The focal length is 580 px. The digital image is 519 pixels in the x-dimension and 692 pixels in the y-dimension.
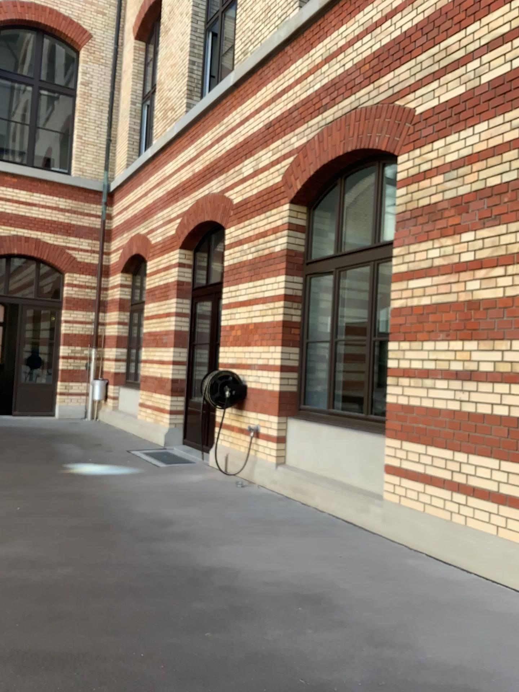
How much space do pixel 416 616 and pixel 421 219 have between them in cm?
288

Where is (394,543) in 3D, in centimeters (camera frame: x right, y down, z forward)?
(103, 154, 448)

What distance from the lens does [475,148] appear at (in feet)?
13.6

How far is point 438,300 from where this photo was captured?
4.39 meters

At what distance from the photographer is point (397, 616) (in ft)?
10.4

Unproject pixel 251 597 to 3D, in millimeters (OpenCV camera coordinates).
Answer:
(-54, 1476, 3389)

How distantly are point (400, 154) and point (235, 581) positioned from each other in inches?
140

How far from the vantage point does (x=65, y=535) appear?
14.3ft

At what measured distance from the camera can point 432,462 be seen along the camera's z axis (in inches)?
170

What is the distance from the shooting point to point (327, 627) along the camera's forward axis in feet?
9.96

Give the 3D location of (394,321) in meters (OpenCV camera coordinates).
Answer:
(1.11, -0.18, 4.80)

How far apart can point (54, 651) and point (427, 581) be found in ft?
7.35

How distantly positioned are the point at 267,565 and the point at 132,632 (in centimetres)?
121

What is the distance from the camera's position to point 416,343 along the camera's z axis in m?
4.57

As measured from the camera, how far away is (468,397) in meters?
4.09

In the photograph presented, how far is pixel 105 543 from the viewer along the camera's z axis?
4230 millimetres
